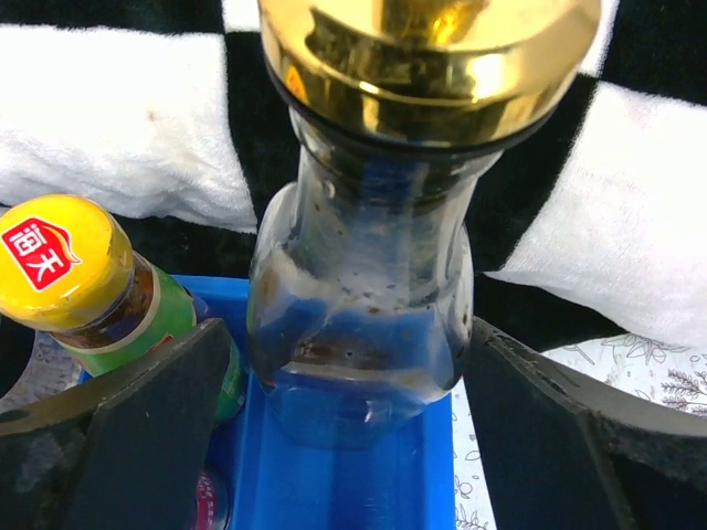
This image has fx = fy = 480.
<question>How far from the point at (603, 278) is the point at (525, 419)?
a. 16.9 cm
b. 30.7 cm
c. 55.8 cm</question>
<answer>a.</answer>
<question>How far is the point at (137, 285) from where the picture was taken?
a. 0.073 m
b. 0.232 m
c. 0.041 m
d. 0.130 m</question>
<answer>d.</answer>
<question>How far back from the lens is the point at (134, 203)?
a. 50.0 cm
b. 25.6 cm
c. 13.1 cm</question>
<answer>b.</answer>
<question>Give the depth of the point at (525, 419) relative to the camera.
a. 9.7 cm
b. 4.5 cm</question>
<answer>a.</answer>
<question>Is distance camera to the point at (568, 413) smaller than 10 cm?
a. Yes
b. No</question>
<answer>a.</answer>
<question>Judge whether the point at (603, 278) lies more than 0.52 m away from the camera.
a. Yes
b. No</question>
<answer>b.</answer>
